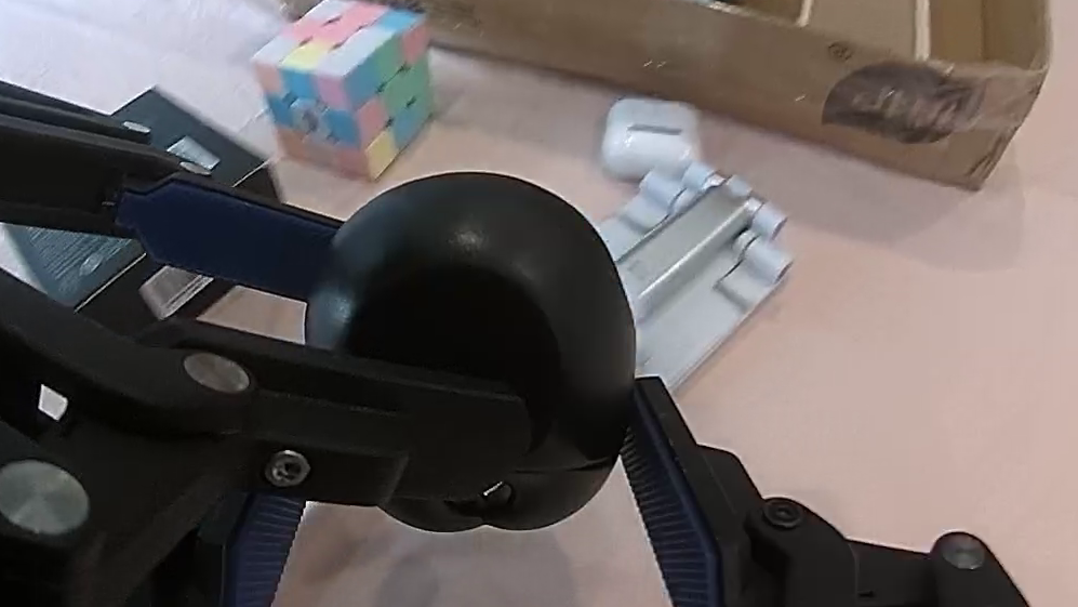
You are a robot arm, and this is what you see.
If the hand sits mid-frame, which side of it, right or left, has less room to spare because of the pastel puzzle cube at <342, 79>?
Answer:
left
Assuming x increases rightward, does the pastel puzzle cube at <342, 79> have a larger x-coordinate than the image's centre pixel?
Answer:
no
